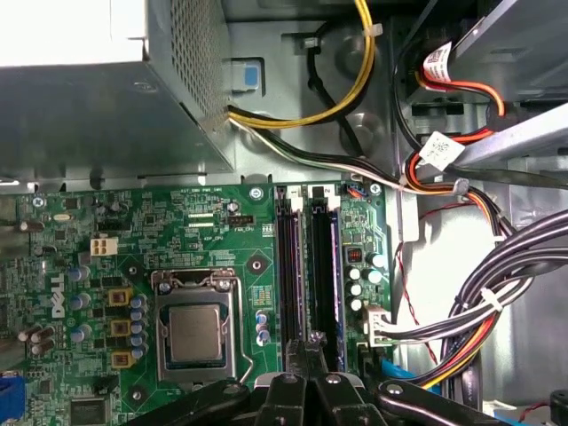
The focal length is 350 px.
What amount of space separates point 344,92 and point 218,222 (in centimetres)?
11.7

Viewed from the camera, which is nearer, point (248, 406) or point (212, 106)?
point (248, 406)

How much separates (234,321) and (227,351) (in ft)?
0.06

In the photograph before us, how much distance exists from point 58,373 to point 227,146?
0.559ft

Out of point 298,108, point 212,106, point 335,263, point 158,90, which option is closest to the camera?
point 158,90

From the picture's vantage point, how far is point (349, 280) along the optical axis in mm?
209

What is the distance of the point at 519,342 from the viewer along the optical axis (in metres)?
0.23

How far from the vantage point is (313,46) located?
0.743 feet

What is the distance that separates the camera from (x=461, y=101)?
0.723 ft

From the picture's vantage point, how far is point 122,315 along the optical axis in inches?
8.24

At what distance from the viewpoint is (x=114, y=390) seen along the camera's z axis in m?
0.21

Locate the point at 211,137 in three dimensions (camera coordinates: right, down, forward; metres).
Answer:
(-0.030, -0.034, 0.148)

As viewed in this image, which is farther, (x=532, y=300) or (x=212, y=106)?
(x=532, y=300)

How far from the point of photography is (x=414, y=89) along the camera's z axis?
0.21 m

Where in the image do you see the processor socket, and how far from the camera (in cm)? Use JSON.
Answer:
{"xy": [196, 331], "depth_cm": 20.6}

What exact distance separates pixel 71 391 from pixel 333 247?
0.589ft

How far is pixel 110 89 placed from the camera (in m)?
0.09

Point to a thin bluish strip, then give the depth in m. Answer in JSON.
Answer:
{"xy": [336, 266], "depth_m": 0.197}

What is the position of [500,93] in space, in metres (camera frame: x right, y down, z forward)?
(0.129, -0.074, 0.207)
